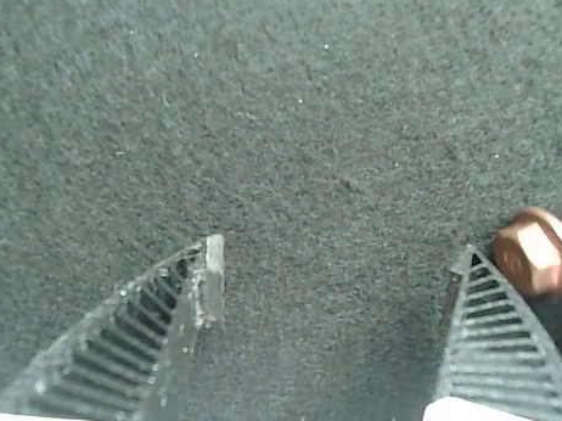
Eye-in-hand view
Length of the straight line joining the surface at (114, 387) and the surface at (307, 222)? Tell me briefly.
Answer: 0.073 m
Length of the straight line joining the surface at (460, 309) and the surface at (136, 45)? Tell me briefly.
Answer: 0.101 m
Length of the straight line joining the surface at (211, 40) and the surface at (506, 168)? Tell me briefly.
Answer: 0.087 m
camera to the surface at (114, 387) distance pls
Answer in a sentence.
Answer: It's roughly 0.086 m from the lens.
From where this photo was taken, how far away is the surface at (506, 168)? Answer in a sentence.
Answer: It's about 0.153 m away.
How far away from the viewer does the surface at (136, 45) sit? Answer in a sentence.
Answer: I'd estimate 0.141 m.
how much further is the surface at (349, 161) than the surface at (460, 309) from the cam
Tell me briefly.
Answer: Around 0.041 m, I think.
